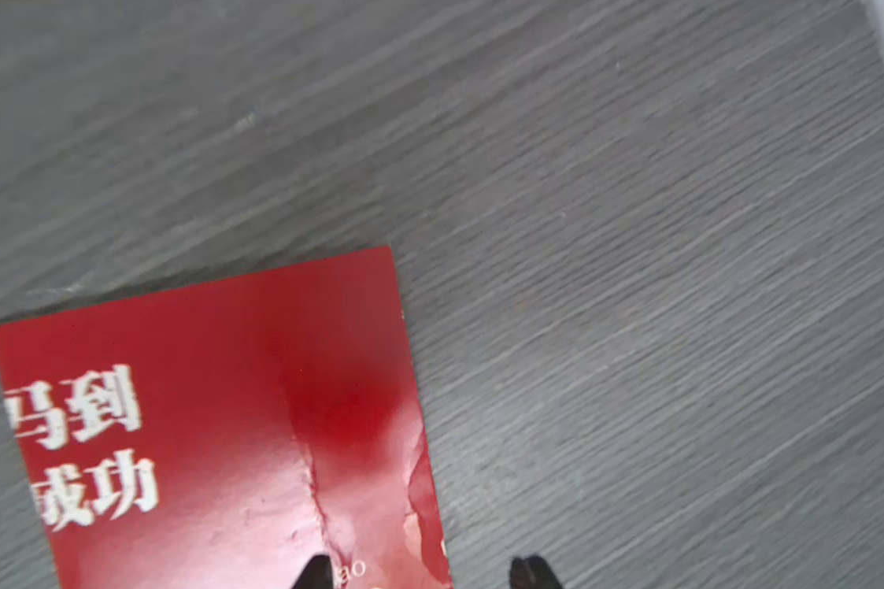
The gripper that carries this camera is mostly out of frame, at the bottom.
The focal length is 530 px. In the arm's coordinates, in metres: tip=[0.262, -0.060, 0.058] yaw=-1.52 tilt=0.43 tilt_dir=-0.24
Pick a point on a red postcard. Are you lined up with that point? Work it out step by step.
Red postcard: at (217, 420)
Spot straight below the gripper: (418, 467)
Offset right in the picture ≈ -0.051 m
Offset up in the picture ≈ 0.014 m
Picture right, in the arm's axes = (cos(yaw), sin(yaw)) = (cos(-1.52), sin(-1.52)) = (0.051, -0.999)
Picture up, in the arm's axes = (-sin(yaw), cos(yaw)) = (0.999, 0.051)
Move = offset right × picture right + offset up × picture up = -0.051 × (0.051, -0.999) + 0.014 × (0.999, 0.051) = (0.011, 0.052) m
New position = tip + move = (0.262, -0.060) + (0.011, 0.052) = (0.273, -0.008) m
Length of the move = √(0.011² + 0.052²) = 0.053 m
Lined up (within 0.02 m)? 0.053 ≥ 0.02, so no
